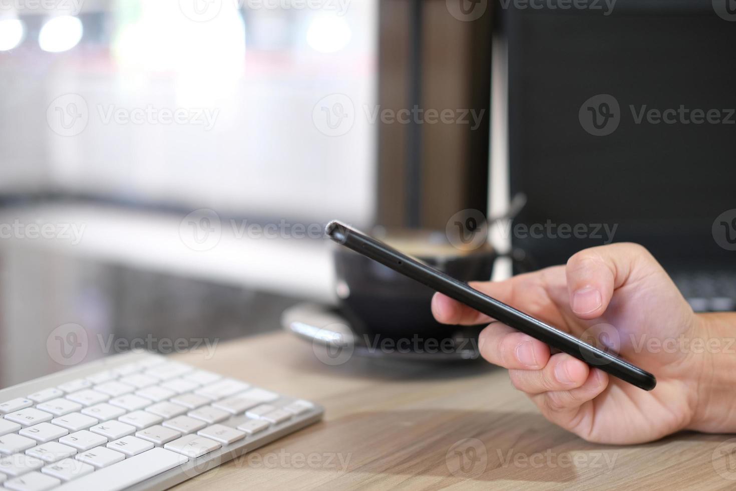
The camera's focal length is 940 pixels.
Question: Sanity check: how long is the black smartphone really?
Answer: 17cm

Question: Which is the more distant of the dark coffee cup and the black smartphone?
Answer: the dark coffee cup

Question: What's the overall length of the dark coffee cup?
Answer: 10cm

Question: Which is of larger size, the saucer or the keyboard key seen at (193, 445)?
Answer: the saucer

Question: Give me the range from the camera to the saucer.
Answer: 58cm

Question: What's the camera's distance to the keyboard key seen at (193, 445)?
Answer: 44cm

